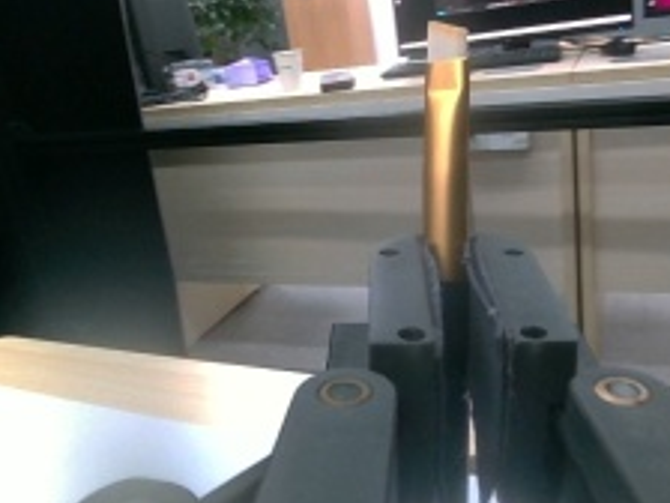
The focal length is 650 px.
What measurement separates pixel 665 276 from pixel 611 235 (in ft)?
0.483

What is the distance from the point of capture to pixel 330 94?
58.55 inches

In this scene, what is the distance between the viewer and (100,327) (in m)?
1.616

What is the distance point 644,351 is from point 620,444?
1.691 m

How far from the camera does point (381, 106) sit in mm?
1221

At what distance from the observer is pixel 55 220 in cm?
155.6

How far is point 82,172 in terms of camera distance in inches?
58.27

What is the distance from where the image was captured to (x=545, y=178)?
1370mm

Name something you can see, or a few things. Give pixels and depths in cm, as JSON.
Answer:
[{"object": "thin golden-brown stick", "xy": [447, 163], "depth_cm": 10.3}]

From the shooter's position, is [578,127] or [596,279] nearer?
[578,127]

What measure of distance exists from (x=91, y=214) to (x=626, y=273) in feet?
3.934

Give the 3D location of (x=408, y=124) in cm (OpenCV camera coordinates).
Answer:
(12.5, -21.3, 108.4)

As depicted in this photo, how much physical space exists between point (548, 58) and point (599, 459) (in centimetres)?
151.5

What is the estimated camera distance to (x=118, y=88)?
53.77 inches

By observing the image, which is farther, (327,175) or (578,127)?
(327,175)

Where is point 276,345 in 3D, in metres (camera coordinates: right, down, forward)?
(-0.169, 0.281, 1.967)

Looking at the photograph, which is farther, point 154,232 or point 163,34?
point 163,34

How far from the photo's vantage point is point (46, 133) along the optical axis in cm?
148.4
